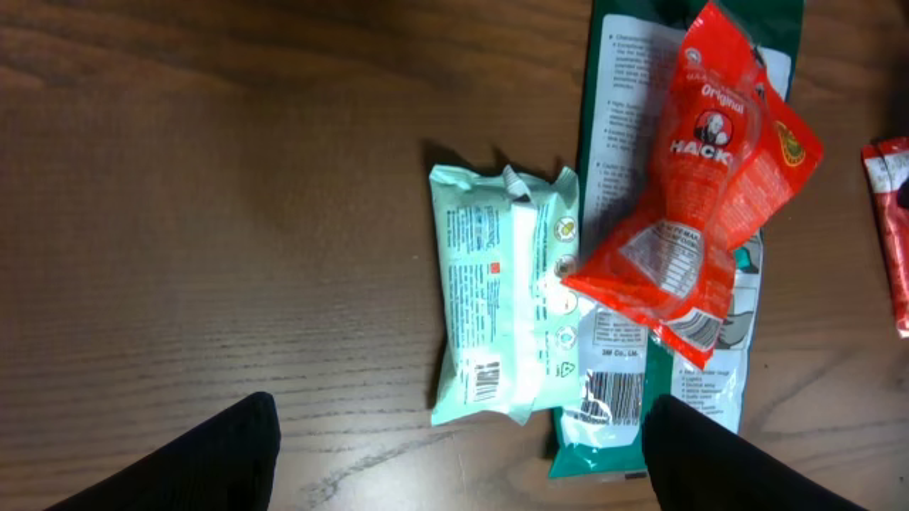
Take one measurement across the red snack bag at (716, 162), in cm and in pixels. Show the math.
Actual size ≈ 14.6 cm
Opposite edges: (630, 317), (766, 74)
Apparent size = sqrt((766 - 630)^2 + (317 - 74)^2) = 278 px
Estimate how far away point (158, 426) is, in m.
0.21
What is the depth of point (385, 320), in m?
0.24
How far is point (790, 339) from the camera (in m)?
0.32
